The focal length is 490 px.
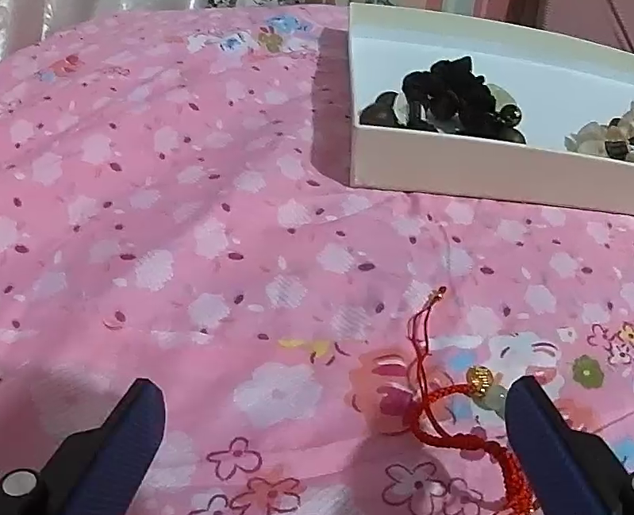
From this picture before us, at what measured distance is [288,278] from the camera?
0.19 meters

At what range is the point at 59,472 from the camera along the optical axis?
0.07 metres

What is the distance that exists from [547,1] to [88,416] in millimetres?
1289

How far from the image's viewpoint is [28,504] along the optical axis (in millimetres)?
62

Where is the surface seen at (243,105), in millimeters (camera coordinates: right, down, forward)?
(-45, -92, 286)

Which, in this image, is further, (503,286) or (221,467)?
(503,286)

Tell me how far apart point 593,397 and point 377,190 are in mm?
138

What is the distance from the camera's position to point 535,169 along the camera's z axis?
220 mm

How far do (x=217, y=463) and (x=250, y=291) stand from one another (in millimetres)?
69

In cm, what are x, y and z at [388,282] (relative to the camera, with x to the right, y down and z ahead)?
(2.8, 1.0, 18.8)

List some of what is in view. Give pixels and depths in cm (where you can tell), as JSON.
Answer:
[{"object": "shallow pink-white box", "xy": [532, 179], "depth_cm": 22.5}, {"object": "pale stone", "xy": [494, 397]}]

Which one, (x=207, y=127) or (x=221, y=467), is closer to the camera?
(x=221, y=467)

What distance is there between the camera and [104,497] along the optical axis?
0.08 meters

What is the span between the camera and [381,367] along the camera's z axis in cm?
15.9

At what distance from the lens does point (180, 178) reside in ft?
0.76

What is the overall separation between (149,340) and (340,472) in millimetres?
78

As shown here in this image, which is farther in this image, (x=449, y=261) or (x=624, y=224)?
(x=624, y=224)

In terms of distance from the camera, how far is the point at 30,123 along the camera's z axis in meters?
0.27
